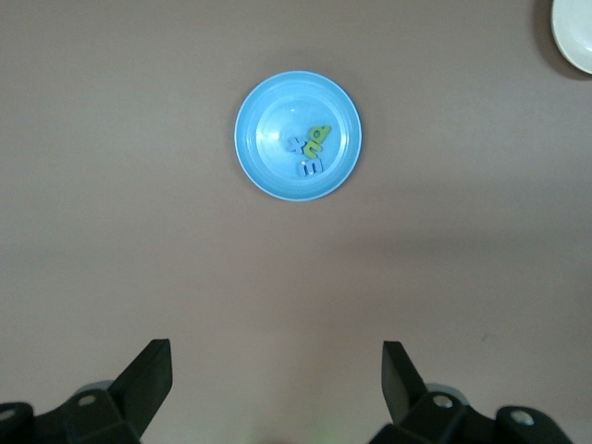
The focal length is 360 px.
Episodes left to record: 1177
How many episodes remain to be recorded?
1177 episodes
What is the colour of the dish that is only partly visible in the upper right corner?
The partly visible dish is white.
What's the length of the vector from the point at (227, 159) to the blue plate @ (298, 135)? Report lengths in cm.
They're about 12.4 centimeters apart.
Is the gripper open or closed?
The gripper is open.
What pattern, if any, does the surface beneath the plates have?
Plain, with no distinct pattern
